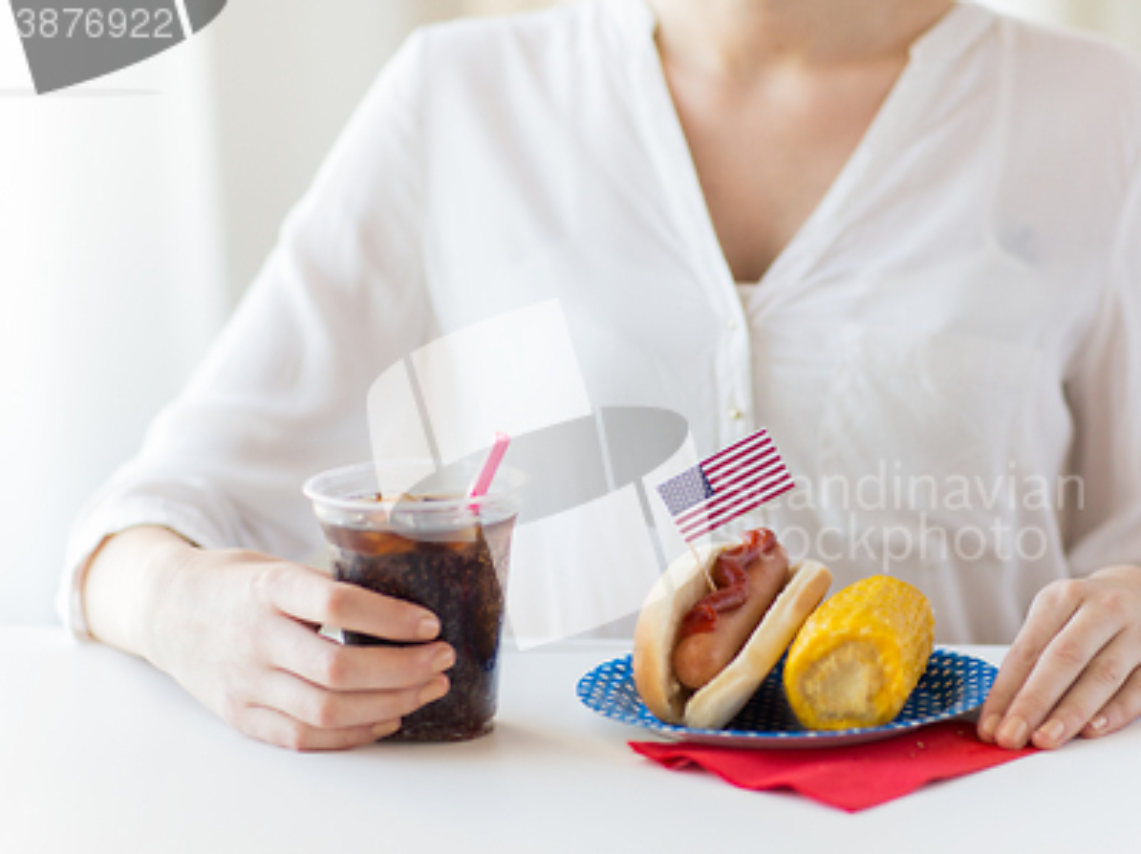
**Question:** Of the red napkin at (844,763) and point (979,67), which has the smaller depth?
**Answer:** The red napkin at (844,763) is the nearer one.

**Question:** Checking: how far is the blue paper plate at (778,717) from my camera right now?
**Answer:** 104.9 cm from the camera.

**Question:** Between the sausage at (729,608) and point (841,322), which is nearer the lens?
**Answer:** The sausage at (729,608), it seems.

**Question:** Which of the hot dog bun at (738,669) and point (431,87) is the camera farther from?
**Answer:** Probably point (431,87).

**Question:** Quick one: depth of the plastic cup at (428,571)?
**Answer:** That's 100.5 cm.

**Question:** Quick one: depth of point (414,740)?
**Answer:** Roughly 105.8 cm from the viewpoint.

